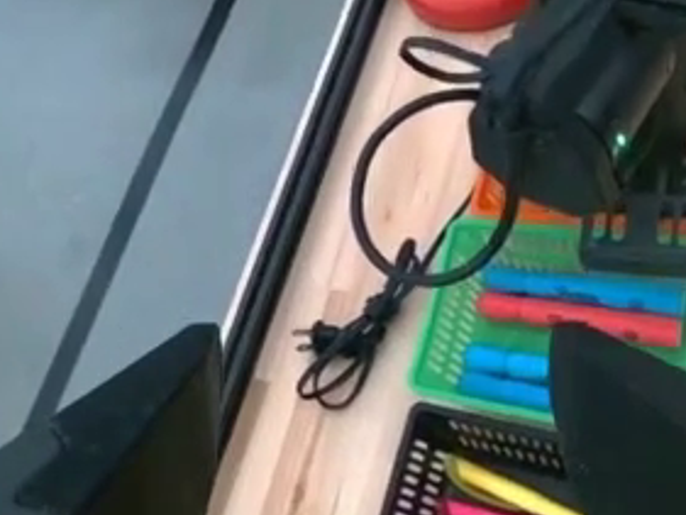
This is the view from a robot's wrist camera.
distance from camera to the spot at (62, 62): 229.6 cm
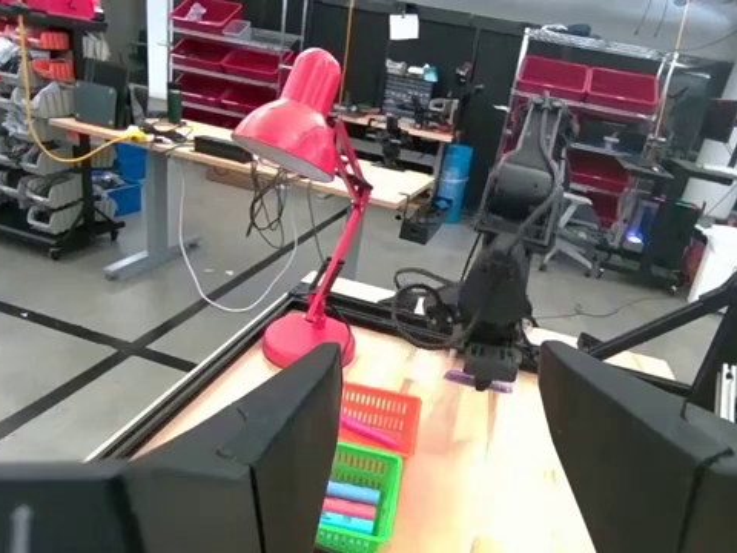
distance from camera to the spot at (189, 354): 223.5 cm
